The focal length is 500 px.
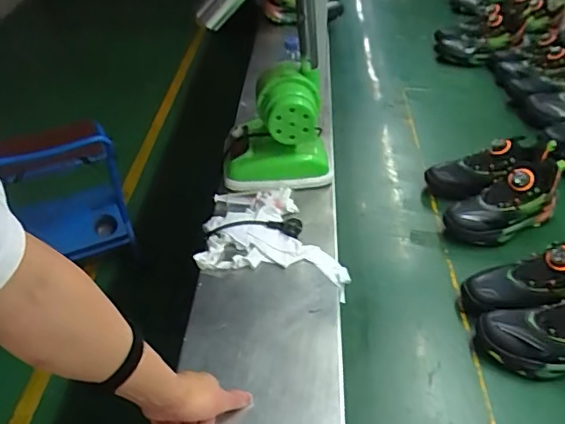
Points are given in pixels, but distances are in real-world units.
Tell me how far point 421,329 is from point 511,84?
1.750 ft

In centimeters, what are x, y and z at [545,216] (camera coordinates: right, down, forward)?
(45.0, 0.7, 86.5)

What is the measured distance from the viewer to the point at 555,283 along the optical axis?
2.375 feet

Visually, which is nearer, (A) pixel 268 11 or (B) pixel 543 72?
(B) pixel 543 72

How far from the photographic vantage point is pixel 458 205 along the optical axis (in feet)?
2.846

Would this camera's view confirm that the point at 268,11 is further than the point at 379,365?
Yes

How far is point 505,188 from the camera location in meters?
0.837

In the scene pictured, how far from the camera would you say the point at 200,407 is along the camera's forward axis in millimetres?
604

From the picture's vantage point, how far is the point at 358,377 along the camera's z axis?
0.728 meters

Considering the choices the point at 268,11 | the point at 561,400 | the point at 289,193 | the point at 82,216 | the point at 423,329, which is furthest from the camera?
the point at 82,216

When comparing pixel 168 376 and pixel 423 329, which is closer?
pixel 168 376

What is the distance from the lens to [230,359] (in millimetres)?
713

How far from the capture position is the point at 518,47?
0.958 metres

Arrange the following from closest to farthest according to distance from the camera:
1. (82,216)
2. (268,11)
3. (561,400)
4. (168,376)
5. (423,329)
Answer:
(168,376), (561,400), (423,329), (268,11), (82,216)

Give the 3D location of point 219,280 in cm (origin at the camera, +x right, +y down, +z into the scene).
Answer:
(-9.9, 10.9, 79.7)

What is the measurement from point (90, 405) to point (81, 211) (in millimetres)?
711

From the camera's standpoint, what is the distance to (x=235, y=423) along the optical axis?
652 millimetres

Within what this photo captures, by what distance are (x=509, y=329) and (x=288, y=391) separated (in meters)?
0.322

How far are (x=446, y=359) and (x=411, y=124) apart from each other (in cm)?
54.4

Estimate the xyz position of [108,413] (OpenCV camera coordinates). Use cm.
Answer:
(-32.2, 37.3, 93.3)

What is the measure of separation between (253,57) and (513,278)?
774 mm

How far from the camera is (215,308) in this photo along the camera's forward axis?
30.08 inches

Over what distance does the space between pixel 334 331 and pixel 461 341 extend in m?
0.194
